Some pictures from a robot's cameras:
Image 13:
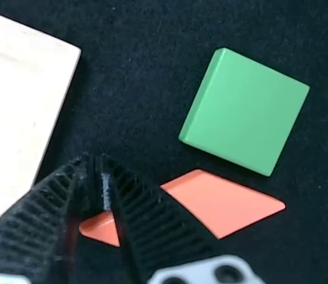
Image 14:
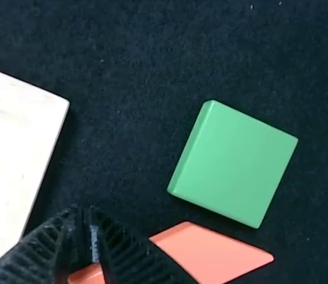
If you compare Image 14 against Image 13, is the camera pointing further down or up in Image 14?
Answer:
up
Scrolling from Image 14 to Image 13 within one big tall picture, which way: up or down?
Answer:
down
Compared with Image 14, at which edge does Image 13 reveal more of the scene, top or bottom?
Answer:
bottom
